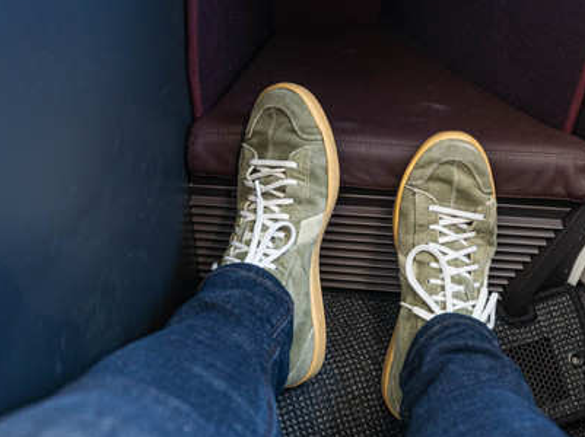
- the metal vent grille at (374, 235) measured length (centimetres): 36.5
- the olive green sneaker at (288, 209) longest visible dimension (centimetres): 28.6
